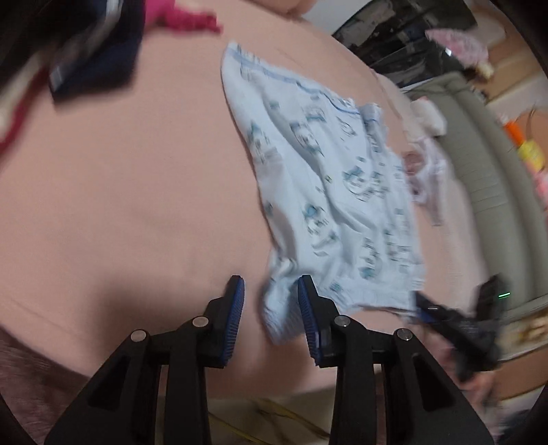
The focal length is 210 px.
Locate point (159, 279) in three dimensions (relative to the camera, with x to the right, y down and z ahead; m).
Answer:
(-0.053, 0.024, 0.089)

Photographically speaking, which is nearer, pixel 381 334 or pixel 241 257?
pixel 381 334

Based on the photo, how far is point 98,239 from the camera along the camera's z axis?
7.4 centimetres

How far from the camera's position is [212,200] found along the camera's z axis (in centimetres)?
11.7

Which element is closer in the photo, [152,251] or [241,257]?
[152,251]

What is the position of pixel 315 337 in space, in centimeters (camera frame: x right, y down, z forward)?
(1.7, 4.0, 6.9)

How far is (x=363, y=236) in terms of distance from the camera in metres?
0.172

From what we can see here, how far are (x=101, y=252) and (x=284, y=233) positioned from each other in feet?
0.335

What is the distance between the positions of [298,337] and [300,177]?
0.109 m

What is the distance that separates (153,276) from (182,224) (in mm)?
31

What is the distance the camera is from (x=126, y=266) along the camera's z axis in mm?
80

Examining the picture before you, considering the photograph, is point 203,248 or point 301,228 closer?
point 203,248

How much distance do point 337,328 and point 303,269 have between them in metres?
0.056

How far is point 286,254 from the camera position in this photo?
0.127m

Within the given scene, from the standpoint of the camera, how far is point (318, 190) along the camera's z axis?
0.494 feet

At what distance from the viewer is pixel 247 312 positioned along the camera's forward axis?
0.363 ft

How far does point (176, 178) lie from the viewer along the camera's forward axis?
10.7 centimetres

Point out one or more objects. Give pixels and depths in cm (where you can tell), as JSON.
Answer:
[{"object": "navy garment", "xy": [99, 58]}, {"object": "pink bedsheet", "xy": [137, 191], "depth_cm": 9.1}]
